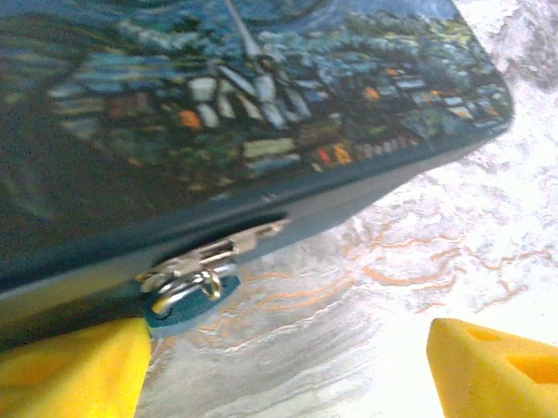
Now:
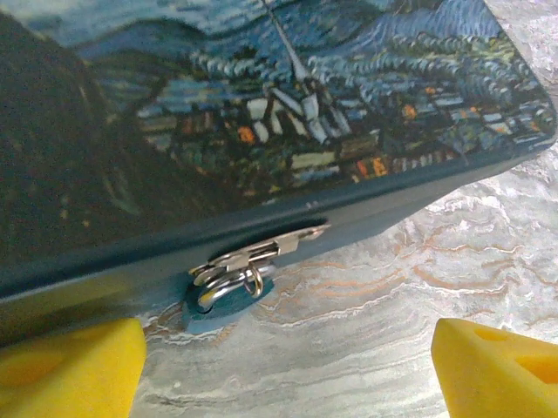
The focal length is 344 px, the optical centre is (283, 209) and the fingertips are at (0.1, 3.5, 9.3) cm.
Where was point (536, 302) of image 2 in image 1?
[482, 289]
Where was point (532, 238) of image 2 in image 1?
[475, 224]
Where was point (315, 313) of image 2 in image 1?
[262, 332]
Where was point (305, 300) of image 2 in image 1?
[250, 319]
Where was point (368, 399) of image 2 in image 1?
[325, 416]
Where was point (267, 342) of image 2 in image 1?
[210, 371]
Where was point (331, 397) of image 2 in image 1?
out of view
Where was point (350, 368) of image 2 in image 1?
[304, 386]
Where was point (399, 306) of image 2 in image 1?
[351, 311]
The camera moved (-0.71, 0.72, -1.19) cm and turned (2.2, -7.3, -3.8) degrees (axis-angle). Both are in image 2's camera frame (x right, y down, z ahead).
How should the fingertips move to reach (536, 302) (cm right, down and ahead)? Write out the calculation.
In image 1: (482, 289)
Lens distortion: small
Corrected for the turn = (482, 289) rotated by (-2.2, 7.3, 3.8) degrees = (541, 327)
Parallax in y = 327 − 302 = 25 px
Pixels from centre = 327 − 209 = 118 px
Depth = (focal length × move down − pixels from centre × move ahead) / parallax = (344 × 0.72 − 118 × (-1.19)) / 25 = (247.68 − (-140.42)) / 25 = 388.1 / 25 = 15.5 cm
Right of the camera ≈ 11.6 cm
Down from the camera ≈ 4.3 cm
Offset = (right, down, depth) − fingertips = (11.6, 4.3, 15.5) − (0.1, 3.5, 9.3) = (11.5, 0.8, 6.2) cm
Would the fingertips close on that exact spot? no
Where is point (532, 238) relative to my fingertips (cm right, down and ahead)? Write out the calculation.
In image 1: (475, 224)
Lens distortion: small
Corrected for the turn = (475, 224) rotated by (-2.2, 7.3, 3.8) degrees = (536, 255)
Parallax in y = 255 − 238 = 17 px
Pixels from centre = 255 − 209 = 46 px
Depth = (focal length × move down − pixels from centre × move ahead) / parallax = (344 × 0.72 − 46 × (-1.19)) / 17 = (247.68 − (-54.74)) / 17 = 302.42 / 17 = 17.8 cm
Right of the camera ≈ 13.1 cm
Down from the camera ≈ 1.5 cm
Offset = (right, down, depth) − fingertips = (13.1, 1.5, 17.8) − (0.1, 3.5, 9.3) = (13.0, -2.0, 8.5) cm
Would the fingertips close on that exact spot? no
